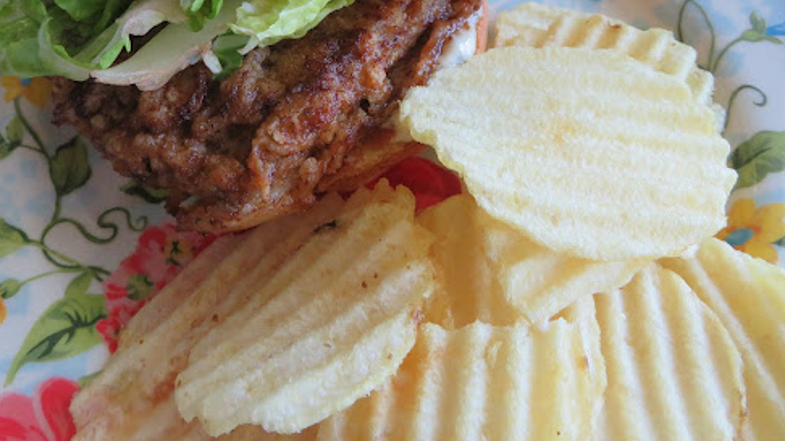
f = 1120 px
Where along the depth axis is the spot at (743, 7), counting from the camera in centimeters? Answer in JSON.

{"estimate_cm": 31.2}

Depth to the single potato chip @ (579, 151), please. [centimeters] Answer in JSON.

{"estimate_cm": 24.7}

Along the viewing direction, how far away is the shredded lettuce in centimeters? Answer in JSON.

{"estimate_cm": 25.2}

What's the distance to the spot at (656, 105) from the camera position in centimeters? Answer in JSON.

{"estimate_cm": 25.7}

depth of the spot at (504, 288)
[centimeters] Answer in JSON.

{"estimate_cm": 23.2}

